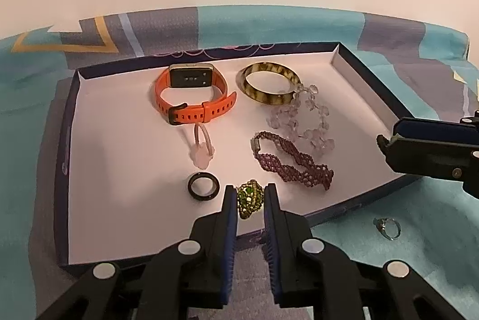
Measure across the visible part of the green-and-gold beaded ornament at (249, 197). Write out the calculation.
Actual size: about 1.7 cm
Edge pixels: (249, 180), (251, 216)
Apparent size = sqrt((251 - 249)^2 + (216 - 180)^2) = 36 px
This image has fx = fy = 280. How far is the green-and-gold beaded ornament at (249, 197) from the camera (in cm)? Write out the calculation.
Distance from the camera = focal length * actual size / apparent size = 280 * 1.7 / 36 = 13.2 cm
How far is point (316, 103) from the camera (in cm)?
27.4
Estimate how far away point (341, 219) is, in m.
0.186
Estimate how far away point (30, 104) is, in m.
0.222
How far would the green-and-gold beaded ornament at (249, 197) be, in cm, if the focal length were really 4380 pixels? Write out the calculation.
Distance from the camera = focal length * actual size / apparent size = 4380 * 1.7 / 36 = 206.8 cm
